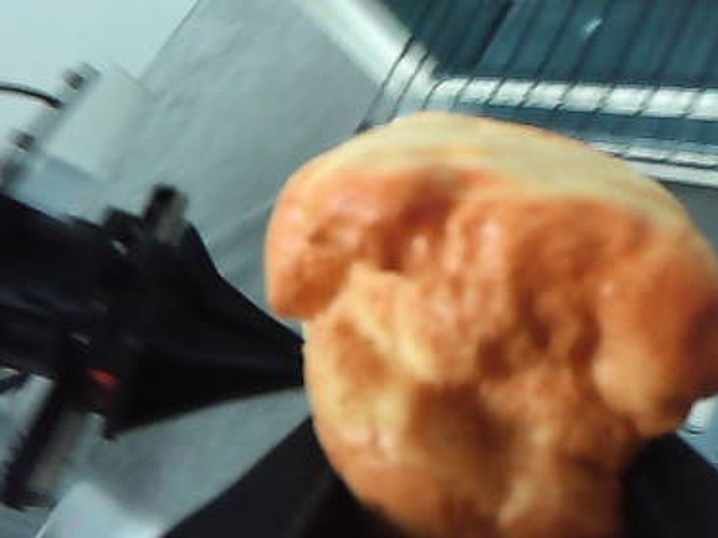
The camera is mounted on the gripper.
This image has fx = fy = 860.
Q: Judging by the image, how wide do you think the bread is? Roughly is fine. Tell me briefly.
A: Maybe 4 cm.
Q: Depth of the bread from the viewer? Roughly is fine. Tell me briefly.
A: Maybe 8 cm.
